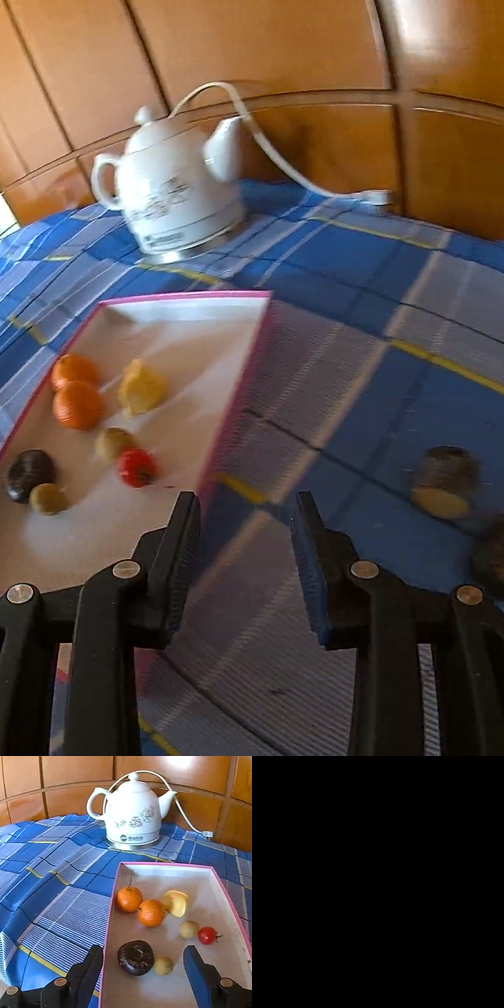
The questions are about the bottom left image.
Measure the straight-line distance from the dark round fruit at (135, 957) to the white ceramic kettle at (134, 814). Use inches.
About 12.7 inches, straight-line.

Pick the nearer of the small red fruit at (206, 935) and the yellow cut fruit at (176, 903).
Looks like the small red fruit.

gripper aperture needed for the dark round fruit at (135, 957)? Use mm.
Looks like 42 millimeters.

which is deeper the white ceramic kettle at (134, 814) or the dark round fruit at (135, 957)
The farther one is the white ceramic kettle.

